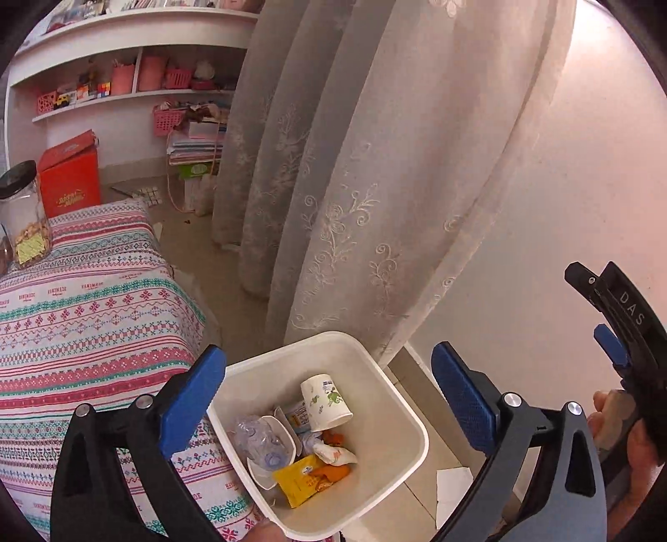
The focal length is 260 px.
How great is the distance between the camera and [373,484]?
10.07 inches

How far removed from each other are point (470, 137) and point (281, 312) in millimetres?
376

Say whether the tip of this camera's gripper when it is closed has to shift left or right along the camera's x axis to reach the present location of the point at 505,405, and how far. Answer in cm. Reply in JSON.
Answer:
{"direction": "right", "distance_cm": 5.7}

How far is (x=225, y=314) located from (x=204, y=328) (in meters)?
0.192

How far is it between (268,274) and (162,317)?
1.112 ft

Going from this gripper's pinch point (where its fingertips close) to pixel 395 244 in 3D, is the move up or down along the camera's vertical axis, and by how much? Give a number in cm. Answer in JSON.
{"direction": "up", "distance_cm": 6.8}

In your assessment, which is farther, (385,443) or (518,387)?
(518,387)

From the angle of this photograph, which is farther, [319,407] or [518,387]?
[518,387]

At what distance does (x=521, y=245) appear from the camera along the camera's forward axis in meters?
0.353

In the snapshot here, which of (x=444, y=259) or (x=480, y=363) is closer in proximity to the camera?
(x=444, y=259)

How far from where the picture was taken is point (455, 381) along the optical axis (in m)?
0.082

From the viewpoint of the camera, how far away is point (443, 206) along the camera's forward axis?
215 mm

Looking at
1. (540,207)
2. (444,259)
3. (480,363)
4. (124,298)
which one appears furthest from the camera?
(480,363)

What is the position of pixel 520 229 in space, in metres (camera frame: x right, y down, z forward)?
(0.333, -0.081, 0.349)

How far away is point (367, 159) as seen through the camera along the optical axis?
196 millimetres

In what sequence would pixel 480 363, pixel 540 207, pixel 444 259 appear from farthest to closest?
1. pixel 480 363
2. pixel 540 207
3. pixel 444 259

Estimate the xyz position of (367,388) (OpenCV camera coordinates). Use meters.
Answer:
(0.056, 0.161, 0.341)

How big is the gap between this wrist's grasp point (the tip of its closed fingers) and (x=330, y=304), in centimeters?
19.2

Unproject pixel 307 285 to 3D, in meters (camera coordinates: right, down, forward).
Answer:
(-0.025, 0.011, 0.299)

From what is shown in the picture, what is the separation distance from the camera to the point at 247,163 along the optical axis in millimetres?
585

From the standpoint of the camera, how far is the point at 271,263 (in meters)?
0.580

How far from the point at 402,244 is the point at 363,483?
0.348 metres

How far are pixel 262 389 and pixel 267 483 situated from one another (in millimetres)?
173

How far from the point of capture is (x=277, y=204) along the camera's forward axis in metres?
0.480

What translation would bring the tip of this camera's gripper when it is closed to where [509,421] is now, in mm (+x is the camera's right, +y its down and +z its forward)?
(55, 9, -77)

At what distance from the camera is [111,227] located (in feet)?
1.121

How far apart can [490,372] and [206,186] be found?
0.967 m
